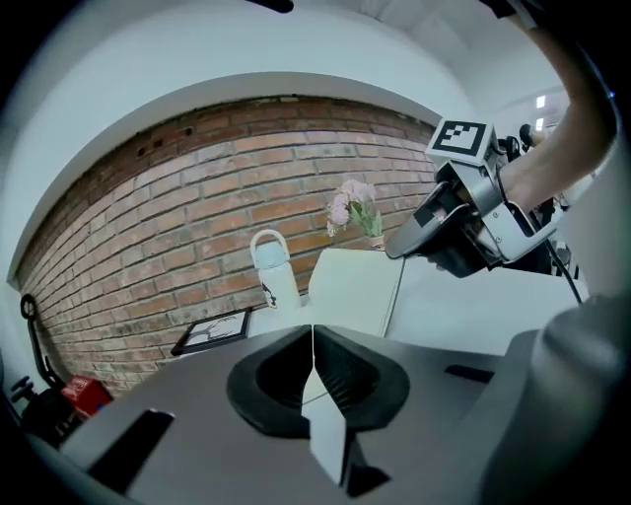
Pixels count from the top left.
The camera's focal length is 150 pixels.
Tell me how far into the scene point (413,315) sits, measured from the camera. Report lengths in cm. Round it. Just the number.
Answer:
24
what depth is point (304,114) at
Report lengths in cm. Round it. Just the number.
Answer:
43
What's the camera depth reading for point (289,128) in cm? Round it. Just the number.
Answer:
42
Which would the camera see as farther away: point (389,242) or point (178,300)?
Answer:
point (178,300)
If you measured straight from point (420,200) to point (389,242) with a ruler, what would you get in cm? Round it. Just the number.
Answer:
65
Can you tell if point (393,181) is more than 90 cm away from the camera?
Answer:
No
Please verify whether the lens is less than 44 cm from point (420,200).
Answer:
No
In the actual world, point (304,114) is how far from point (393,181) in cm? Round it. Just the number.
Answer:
45
